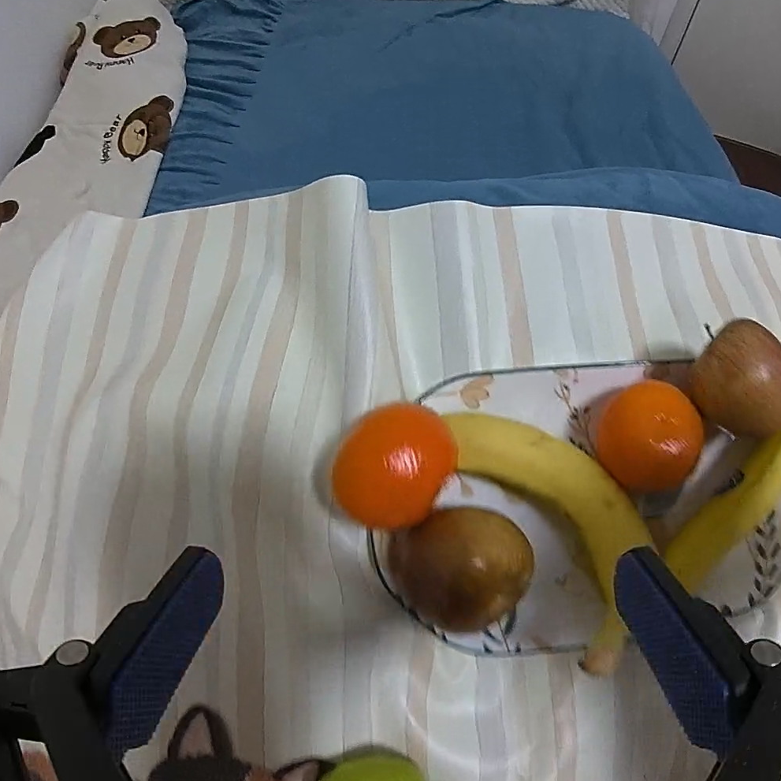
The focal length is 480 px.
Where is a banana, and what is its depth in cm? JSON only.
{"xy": [562, 482], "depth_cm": 23.4}
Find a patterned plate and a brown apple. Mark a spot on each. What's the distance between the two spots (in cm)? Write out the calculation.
Patterned plate: pixel (767, 584), depth ≈ 21.5 cm
Brown apple: pixel (464, 563), depth ≈ 20.2 cm
Gap in the image plane ≈ 18.9 cm
Depth gap = 21.5 - 20.2 = 1.3 cm
Distance = √(gap in the image plane² + depth gap²) = √(18.9² + 1.3²) = 18.9 cm
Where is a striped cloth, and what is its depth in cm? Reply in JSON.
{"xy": [176, 388], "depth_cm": 24.8}
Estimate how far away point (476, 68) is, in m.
0.818
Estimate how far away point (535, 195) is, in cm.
29.9
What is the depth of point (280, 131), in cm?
74.5
